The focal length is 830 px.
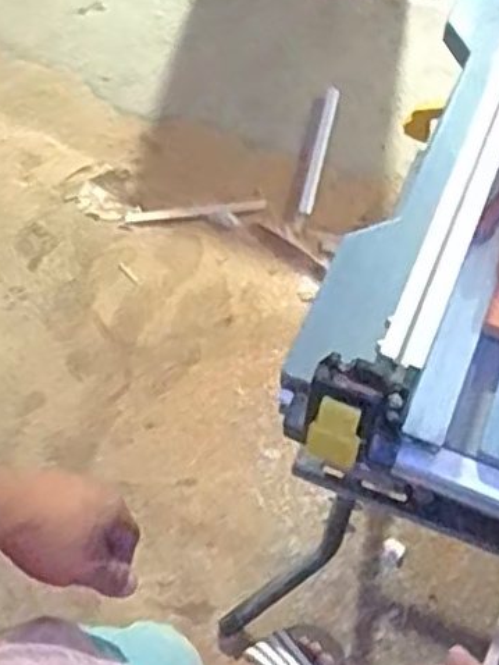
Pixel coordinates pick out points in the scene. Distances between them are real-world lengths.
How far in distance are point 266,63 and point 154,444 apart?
86.1 cm

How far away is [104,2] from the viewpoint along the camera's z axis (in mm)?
1846

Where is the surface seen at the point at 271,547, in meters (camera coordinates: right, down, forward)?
(0.041, 0.355, 1.433)

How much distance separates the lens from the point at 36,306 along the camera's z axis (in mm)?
1635

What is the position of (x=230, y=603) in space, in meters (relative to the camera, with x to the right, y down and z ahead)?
(-0.027, 0.424, 1.373)

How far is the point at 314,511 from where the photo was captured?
1443 millimetres

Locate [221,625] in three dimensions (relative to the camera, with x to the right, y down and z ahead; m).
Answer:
(-0.039, 0.451, 1.353)

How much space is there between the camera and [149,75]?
1816 millimetres

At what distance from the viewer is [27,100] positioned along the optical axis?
1.87 m

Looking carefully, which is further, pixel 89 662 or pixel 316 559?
pixel 316 559

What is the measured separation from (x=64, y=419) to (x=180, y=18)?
912mm

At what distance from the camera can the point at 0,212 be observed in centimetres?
180.1

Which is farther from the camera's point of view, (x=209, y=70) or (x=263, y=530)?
(x=209, y=70)

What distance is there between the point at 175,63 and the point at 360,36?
16.54 inches

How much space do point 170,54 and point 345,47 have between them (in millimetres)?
392

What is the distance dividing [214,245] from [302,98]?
1.301 ft

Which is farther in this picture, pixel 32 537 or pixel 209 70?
pixel 209 70

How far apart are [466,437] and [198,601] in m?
0.91

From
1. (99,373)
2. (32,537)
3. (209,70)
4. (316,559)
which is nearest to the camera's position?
(32,537)

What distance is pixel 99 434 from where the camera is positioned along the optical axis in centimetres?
153.8

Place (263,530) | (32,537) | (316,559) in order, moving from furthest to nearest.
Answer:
1. (263,530)
2. (316,559)
3. (32,537)

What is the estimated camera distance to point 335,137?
176.9 centimetres

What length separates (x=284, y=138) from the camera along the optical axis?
176.6 centimetres
